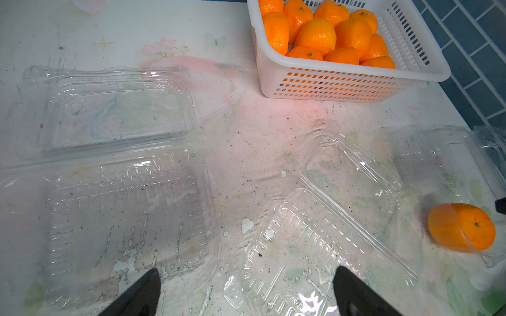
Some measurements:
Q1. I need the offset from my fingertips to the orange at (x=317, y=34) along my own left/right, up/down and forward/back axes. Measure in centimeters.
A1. right: 12 cm, up: 14 cm, forward: 31 cm

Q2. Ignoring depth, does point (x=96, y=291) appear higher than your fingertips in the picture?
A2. no

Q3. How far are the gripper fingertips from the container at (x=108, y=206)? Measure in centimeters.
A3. approx. 22 cm

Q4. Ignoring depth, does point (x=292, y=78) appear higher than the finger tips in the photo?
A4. yes

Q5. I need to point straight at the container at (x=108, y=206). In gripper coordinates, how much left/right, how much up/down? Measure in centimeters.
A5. left: 18 cm, down: 5 cm

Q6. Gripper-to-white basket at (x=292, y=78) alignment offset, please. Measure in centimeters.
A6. right: 7 cm, up: 8 cm

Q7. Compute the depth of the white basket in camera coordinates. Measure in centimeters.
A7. approx. 27 cm

